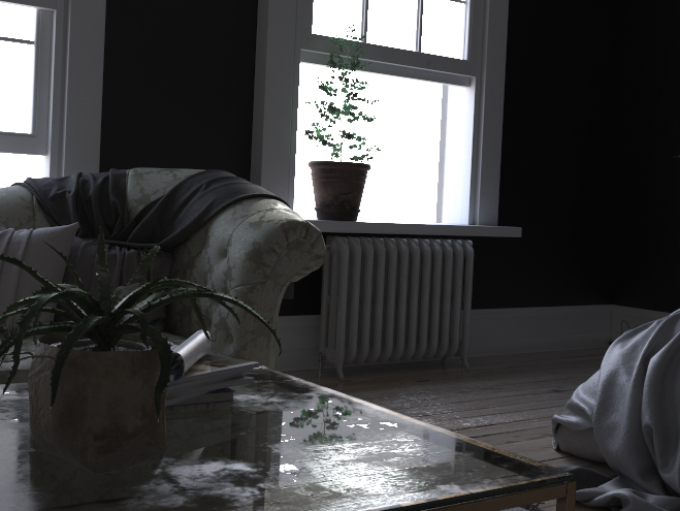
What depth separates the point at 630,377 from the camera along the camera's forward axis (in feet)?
11.5

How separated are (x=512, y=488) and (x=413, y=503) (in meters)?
0.20

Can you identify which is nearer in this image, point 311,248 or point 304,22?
point 311,248

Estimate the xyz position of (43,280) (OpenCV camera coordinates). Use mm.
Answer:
(-480, 40, 1497)

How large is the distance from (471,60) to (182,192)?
2763 millimetres

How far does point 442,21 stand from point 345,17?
76cm

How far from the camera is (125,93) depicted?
4.85 metres

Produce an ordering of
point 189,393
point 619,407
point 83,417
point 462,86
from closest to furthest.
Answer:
point 83,417 < point 189,393 < point 619,407 < point 462,86

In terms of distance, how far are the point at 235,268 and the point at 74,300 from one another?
2.03m

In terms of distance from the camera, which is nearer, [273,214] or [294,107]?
[273,214]

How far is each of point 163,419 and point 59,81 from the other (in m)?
3.40

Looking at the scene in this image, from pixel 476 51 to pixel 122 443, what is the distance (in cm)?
502

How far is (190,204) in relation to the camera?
3.91 meters

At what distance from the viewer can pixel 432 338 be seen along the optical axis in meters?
5.66

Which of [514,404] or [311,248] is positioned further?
[514,404]

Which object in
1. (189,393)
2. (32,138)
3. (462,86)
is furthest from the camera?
(462,86)

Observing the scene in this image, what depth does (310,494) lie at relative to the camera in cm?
139

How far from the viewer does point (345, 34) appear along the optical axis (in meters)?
5.49

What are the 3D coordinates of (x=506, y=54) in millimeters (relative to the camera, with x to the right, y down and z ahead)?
(1128, -1366, 6148)

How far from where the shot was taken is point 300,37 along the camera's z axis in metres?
5.28

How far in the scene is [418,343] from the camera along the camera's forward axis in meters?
5.79

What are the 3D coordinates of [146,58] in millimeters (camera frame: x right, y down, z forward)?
(-1039, -1057, 4893)

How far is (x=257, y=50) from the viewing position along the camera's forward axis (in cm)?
523
